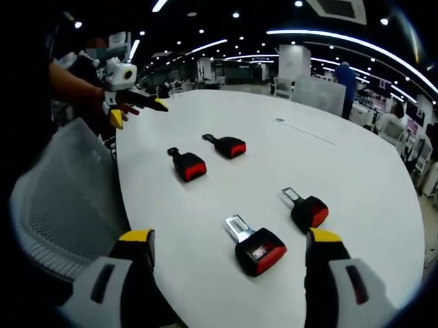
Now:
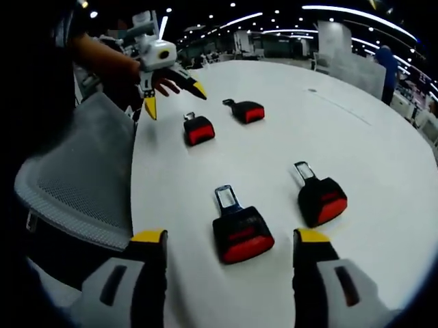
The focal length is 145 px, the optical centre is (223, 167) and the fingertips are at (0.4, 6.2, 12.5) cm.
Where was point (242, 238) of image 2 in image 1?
[265, 251]
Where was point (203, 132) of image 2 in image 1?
[196, 169]
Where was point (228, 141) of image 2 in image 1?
[219, 175]
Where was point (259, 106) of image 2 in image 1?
[241, 142]
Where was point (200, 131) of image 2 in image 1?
[194, 168]
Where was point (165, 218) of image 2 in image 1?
[184, 251]
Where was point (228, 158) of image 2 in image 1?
[225, 192]
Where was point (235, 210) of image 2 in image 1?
[250, 233]
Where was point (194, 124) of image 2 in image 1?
[186, 162]
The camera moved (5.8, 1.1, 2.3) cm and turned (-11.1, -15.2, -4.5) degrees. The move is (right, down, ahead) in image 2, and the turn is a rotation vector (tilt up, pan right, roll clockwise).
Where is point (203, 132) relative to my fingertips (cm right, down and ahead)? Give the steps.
In image 1: (196, 169)
Lens distortion: small
Corrected for the turn = (196, 169) rotated by (11.1, 15.2, 4.5) degrees = (236, 140)
Parallax in x = 236 - 203 = 33 px
Pixels from centre = 236 - 223 = 13 px
Depth = (focal length * move right - pixels from centre * move ahead) / parallax = (145 * 5.8 - 13 * 2.3) / 33 = (841 - 29.9) / 33 = 811.1 / 33 = 24.6 cm
Right of the camera ~ -3.5 cm
Down from the camera ~ -6.2 cm
From the fingertips = (right, down, depth) - fingertips = (-3.5, -6.2, 24.6) - (0.4, 6.2, 12.5) = (-3.9, -12.4, 12.1) cm
Would the fingertips close on that exact spot? no
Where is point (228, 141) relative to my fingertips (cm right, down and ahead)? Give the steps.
In image 1: (219, 175)
Lens distortion: small
Corrected for the turn = (219, 175) rotated by (11.1, 15.2, 4.5) degrees = (259, 148)
Parallax in x = 259 - 228 = 31 px
Pixels from centre = 259 - 223 = 36 px
Depth = (focal length * move right - pixels from centre * move ahead) / parallax = (145 * 5.8 - 36 * 2.3) / 31 = (841 - 82.8) / 31 = 758.2 / 31 = 24.5 cm
Right of the camera = (x - centre x) * depth / focal length = (228 - 223) * 24.5 / 145 = 0.8 cm
Down from the camera = (y - centre y) * depth / focal length = (141 - 167) * 24.5 / 145 = -4.4 cm
From the fingertips = (right, down, depth) - fingertips = (0.8, -4.4, 24.5) - (0.4, 6.2, 12.5) = (0.4, -10.6, 12.0) cm
Would the fingertips close on that exact spot? no
